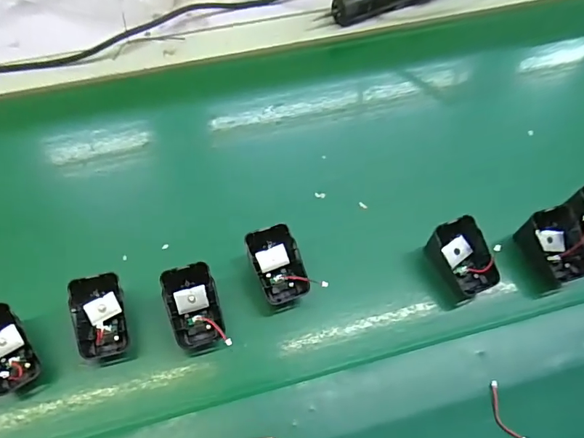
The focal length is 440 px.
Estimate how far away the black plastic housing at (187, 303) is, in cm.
38.1
